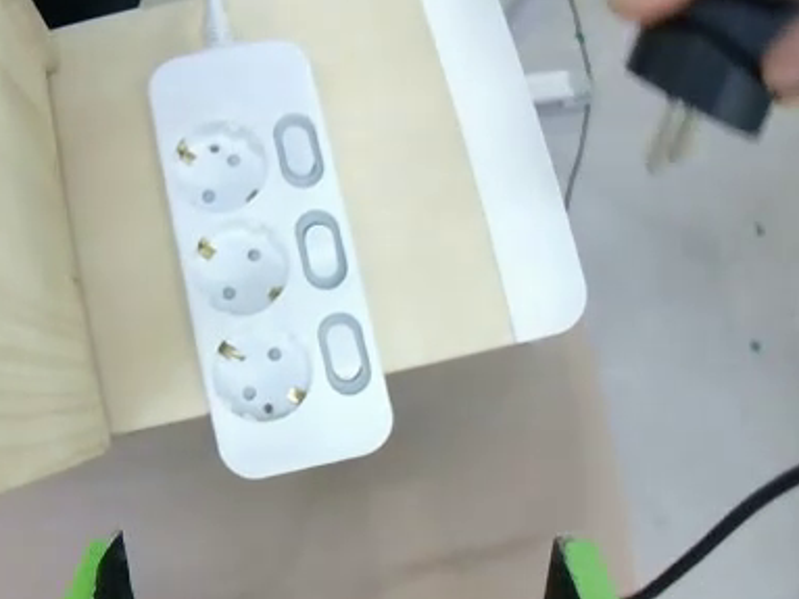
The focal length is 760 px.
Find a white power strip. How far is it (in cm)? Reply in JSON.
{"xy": [286, 341], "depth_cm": 29.2}
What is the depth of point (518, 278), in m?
0.340
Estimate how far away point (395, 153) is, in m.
0.343
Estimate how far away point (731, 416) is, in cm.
133.7
